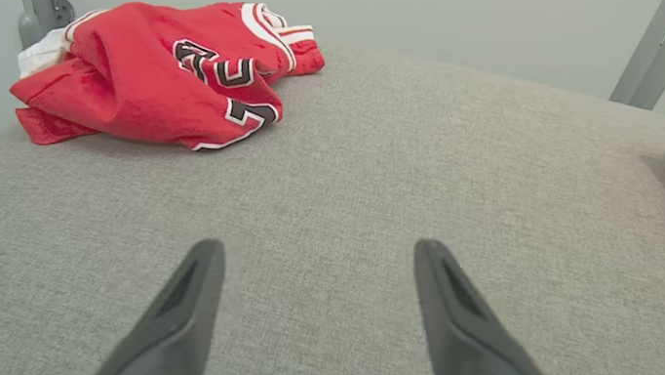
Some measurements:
longest dimension the garment @ (154, 74)
Report lengths in mm. Roughly is fine.

approximately 178mm

